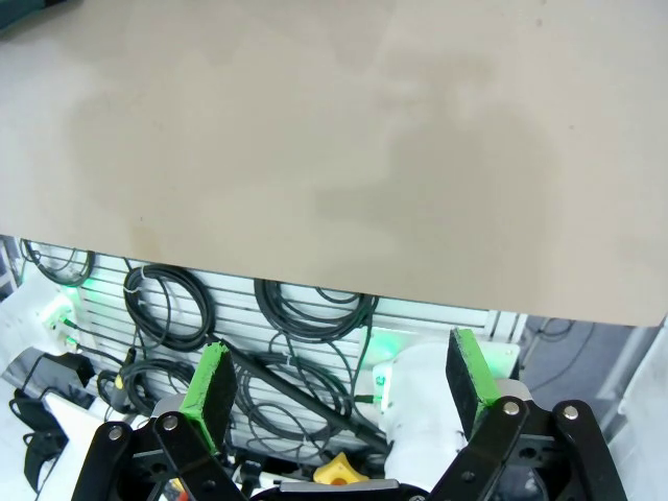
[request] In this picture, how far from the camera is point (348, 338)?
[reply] 572 mm
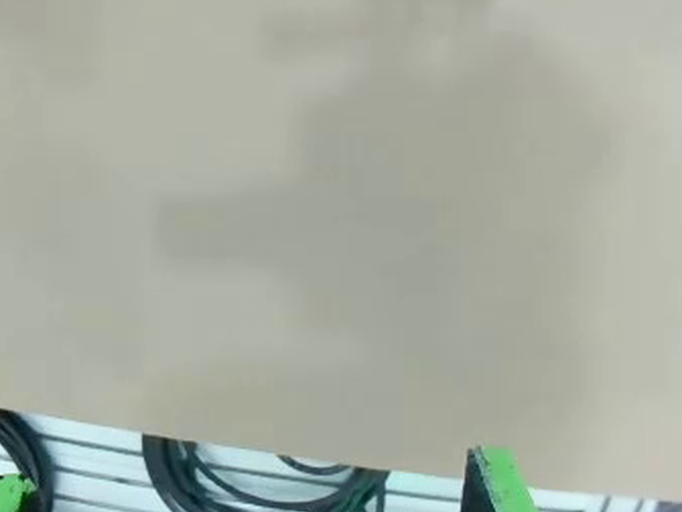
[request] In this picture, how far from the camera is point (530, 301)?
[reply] 324 mm
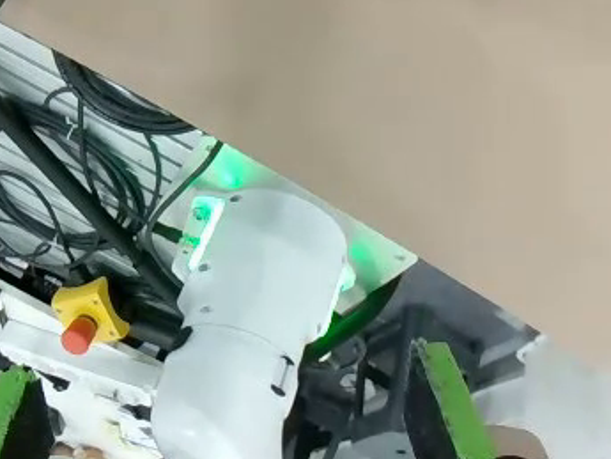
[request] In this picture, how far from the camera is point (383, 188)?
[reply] 374 mm
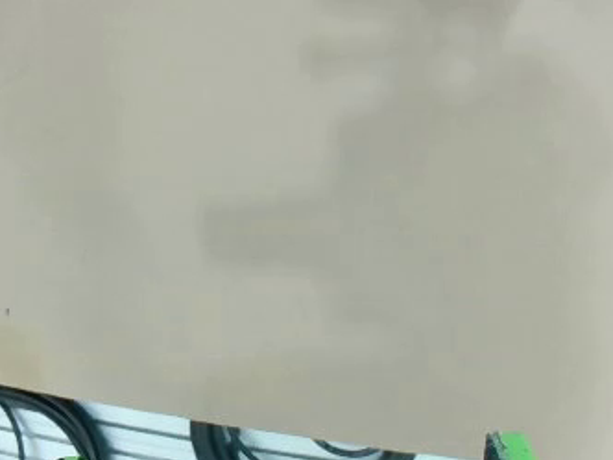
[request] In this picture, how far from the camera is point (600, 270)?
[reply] 305 mm
